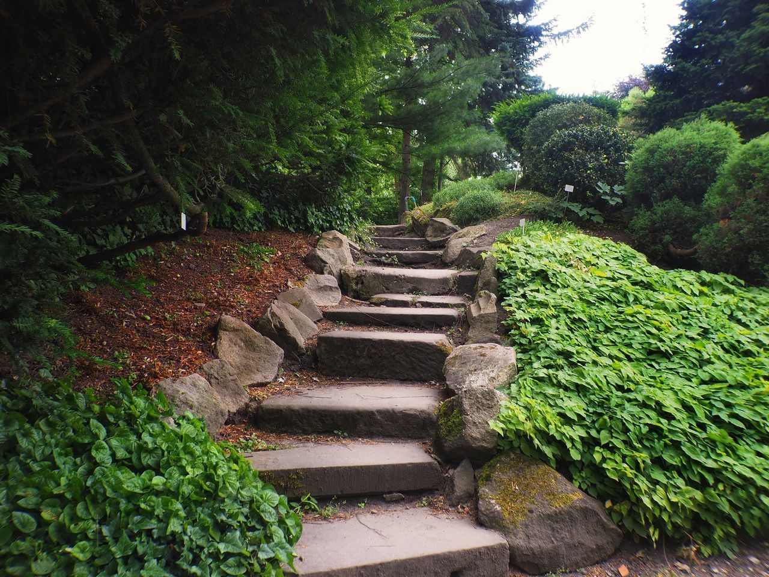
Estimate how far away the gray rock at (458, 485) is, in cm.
273.4
